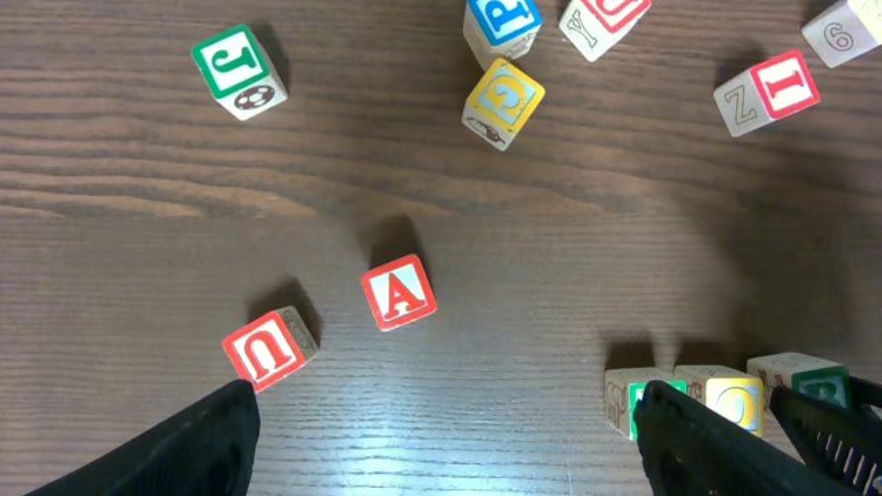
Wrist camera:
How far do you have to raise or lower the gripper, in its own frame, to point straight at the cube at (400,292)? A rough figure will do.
The gripper's vertical error to the cube at (400,292), expressed in its own frame, is 0.04 m down.
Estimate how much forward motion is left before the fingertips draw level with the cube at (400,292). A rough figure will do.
The remaining forward travel before the fingers are even with the cube at (400,292) is 0.11 m.
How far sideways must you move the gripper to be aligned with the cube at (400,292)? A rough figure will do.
Seen from the wrist camera, the cube at (400,292) is offset from the fingertips by 0.02 m left.
